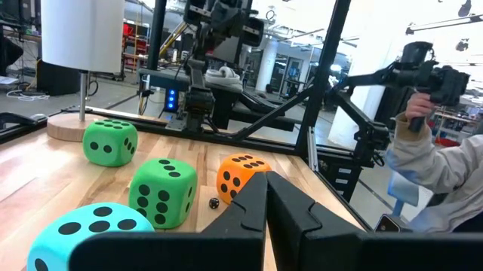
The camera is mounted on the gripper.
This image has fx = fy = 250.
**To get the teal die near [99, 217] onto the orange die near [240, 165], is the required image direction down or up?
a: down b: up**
b

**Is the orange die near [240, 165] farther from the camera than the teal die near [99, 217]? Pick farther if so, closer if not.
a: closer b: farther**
b

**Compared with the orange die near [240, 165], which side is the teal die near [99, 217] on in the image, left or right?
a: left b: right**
a

